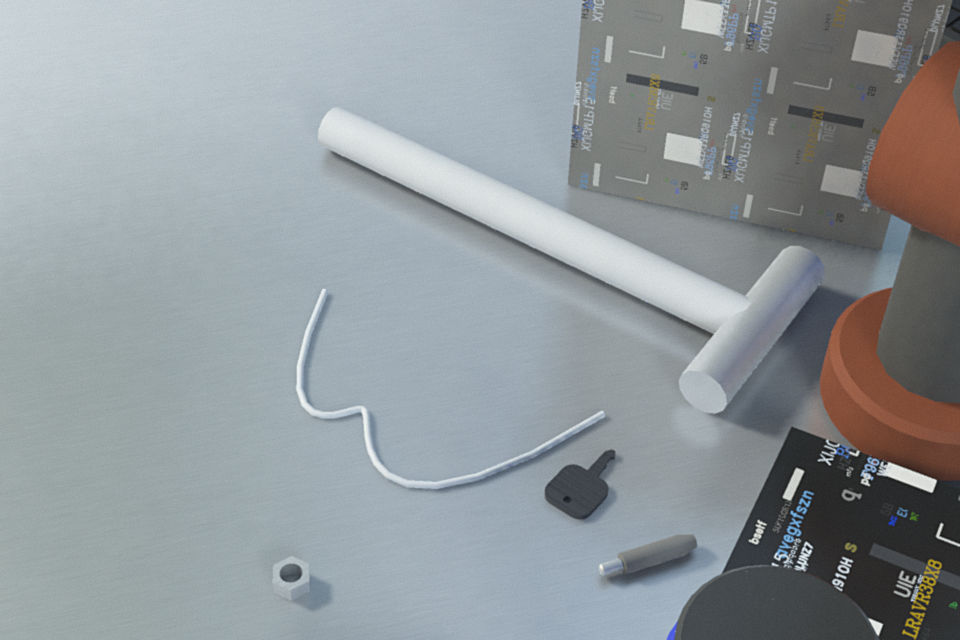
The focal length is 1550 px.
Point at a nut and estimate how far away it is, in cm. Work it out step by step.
Location: (289, 569)
Edge pixels: (291, 556), (291, 600)
Apparent span = 600 - 556 = 44 px
Real span: about 2.0 cm
Depth = focal length * real span / apparent span = 1550 * 2.0 / 44 = 70.5 cm
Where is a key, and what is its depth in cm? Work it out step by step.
Location: (579, 488)
Edge pixels: (569, 465), (605, 498)
Apparent span = sqrt((605 - 569)^2 + (498 - 465)^2) = 49 px
Real span: about 2.4 cm
Depth = focal length * real span / apparent span = 1550 * 2.4 / 49 = 75.9 cm
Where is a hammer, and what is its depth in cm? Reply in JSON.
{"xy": [603, 256], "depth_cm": 81.9}
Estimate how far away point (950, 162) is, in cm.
64.3
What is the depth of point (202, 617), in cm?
68.5
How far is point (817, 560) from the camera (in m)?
0.683
